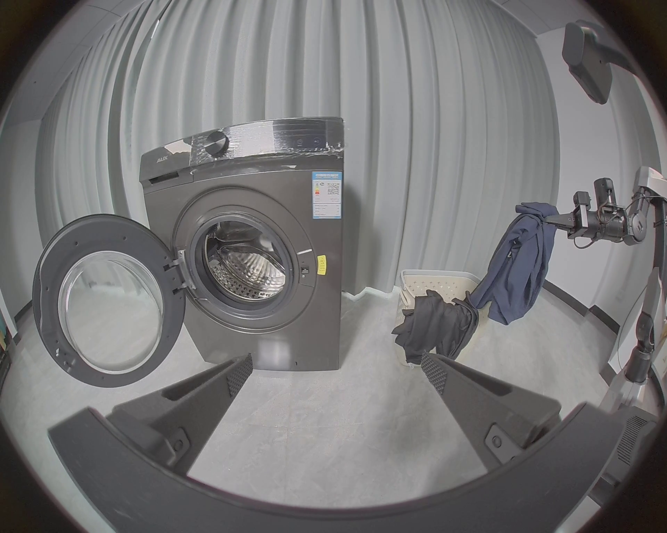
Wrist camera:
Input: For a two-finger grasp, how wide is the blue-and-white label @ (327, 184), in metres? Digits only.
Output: 0.07
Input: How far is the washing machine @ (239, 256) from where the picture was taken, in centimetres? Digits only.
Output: 77
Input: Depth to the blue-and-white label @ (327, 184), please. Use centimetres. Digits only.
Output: 39
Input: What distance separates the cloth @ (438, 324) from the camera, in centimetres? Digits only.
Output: 52
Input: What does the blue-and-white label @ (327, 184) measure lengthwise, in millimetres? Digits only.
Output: 109
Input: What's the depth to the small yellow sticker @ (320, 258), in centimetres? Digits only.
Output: 46
